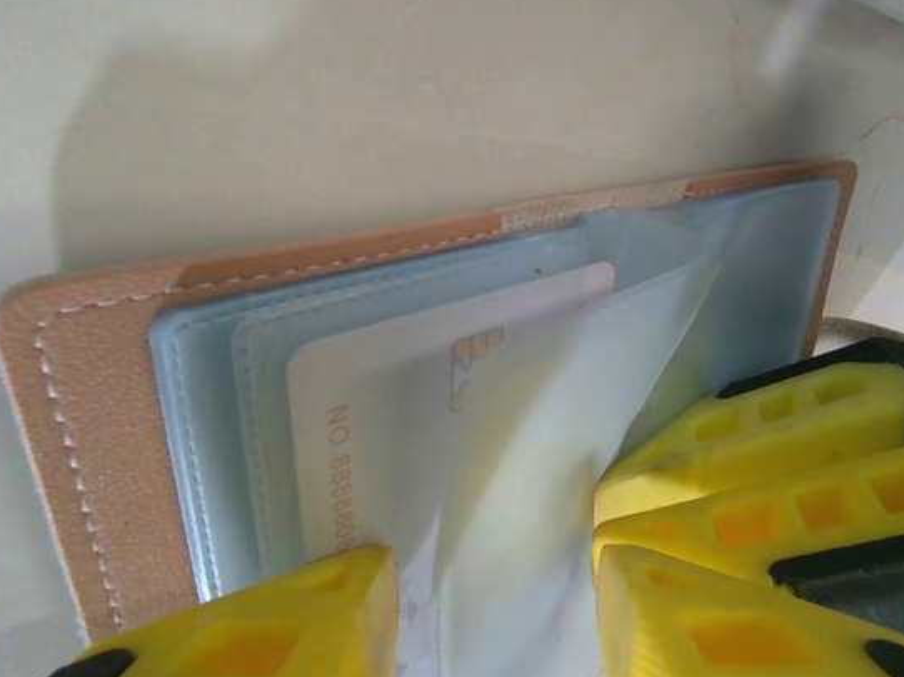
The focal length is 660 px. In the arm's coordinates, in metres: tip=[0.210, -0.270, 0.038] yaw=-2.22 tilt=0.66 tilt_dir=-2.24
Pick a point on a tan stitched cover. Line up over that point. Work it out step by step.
Tan stitched cover: at (85, 419)
Going straight down, the gripper lands at: (438, 520)
Error right in the image ~ -0.041 m
Error up in the image ~ 0.034 m
Image right, in the arm's axes = (cos(yaw), sin(yaw)) = (cos(-2.22), sin(-2.22)) = (-0.605, -0.797)
Image up, in the arm's axes = (-sin(yaw), cos(yaw)) = (0.797, -0.605)
Move = error right * image right + error up * image up = -0.041 * (-0.605, -0.797) + 0.034 * (0.797, -0.605) = (0.052, 0.012) m
Goal = tip + move = (0.210, -0.270) + (0.052, 0.012) = (0.262, -0.258) m
Length of the move = sqrt(0.052**2 + 0.012**2) = 0.053 m
Lined up already (within 0.02 m)? 0.053 >= 0.02, so no
